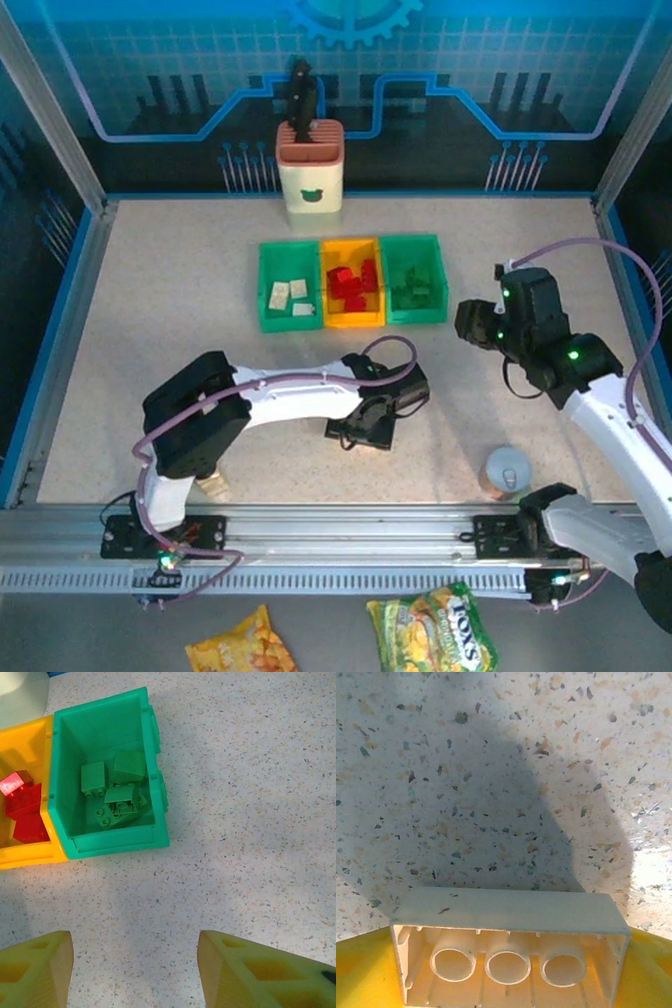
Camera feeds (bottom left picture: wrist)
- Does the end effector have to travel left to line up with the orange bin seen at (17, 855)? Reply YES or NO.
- YES.
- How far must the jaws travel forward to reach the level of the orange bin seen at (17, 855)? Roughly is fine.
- Approx. 0.22 m.
